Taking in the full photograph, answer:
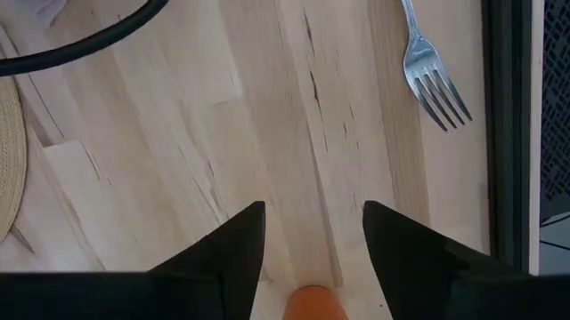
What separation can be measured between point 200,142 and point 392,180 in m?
0.16

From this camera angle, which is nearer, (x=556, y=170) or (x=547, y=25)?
(x=547, y=25)

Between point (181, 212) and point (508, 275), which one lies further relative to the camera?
point (181, 212)

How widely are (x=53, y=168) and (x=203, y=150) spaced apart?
0.13 metres

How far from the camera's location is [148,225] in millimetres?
260

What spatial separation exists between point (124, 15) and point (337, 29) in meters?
0.16

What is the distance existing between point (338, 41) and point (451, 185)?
15.6 centimetres

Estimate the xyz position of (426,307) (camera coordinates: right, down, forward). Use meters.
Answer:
(0.032, 0.034, 0.067)

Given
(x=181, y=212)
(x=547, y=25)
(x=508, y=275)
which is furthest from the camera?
(x=547, y=25)

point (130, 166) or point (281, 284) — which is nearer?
point (130, 166)

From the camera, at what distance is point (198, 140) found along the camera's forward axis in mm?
237

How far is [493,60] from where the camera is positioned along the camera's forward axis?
211mm

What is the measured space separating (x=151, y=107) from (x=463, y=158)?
0.26m

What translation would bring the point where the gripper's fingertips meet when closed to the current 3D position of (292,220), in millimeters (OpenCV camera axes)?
(-6, 34, 150)

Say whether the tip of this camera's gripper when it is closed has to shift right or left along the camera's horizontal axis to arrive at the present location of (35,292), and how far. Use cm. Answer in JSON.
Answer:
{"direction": "left", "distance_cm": 4.1}

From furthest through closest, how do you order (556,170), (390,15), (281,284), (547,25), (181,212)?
(556,170) > (547,25) > (281,284) > (181,212) > (390,15)

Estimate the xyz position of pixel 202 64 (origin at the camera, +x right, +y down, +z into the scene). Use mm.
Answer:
(-65, -75, 219)

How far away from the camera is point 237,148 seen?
23.9 cm

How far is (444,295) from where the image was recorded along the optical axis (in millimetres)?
60

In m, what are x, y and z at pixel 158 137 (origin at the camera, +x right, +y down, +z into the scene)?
(-0.106, -0.021, 0.236)

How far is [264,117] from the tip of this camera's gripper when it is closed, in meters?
0.14

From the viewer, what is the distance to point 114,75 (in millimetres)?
221

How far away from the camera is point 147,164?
243 millimetres

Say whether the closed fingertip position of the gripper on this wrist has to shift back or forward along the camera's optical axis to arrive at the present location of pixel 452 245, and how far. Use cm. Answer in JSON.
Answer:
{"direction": "back", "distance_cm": 4.0}

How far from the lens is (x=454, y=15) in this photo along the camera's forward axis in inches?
8.18

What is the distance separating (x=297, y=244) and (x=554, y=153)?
0.47 m

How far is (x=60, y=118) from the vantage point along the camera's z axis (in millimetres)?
231
